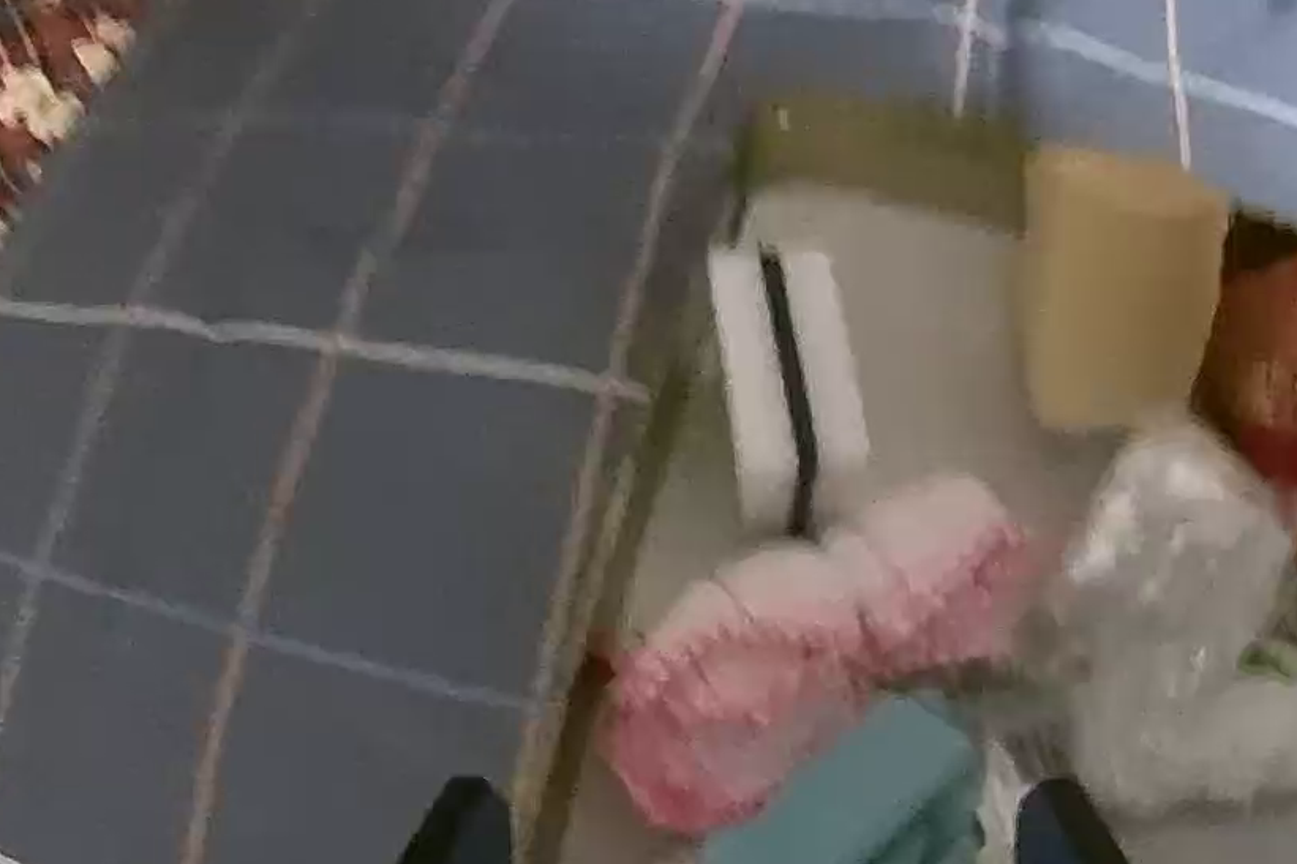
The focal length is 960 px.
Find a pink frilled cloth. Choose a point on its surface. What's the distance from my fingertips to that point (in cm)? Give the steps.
Where the fingertips would meet: at (757, 799), depth ≈ 13.1 cm
Pink frilled cloth: at (765, 664), depth ≈ 19.3 cm
Forward = object depth − fingertip depth = 19.3 − 13.1 = 6.2 cm
Right of the fingertips ≈ 0.2 cm
Down from the fingertips ≈ -1.2 cm
Total distance = √(forward² + right² + down²) = √(6.2² + 0.2² + (-1.2)²) = 6.3 cm
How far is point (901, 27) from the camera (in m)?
0.32
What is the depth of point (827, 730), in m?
0.20
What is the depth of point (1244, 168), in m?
0.31
